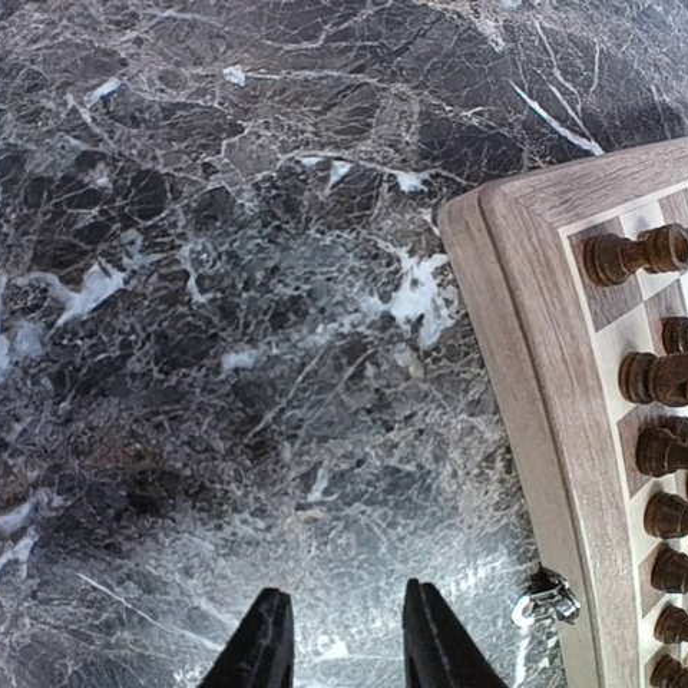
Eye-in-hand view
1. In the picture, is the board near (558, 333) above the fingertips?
Yep
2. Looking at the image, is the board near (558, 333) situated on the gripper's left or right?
Right
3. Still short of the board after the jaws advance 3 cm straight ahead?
Yep
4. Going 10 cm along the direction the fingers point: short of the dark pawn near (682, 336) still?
Nope
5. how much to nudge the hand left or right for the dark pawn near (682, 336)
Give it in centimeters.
Right 11.9 cm
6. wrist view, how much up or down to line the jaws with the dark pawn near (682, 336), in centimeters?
Up 3.1 cm
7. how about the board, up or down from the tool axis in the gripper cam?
Up
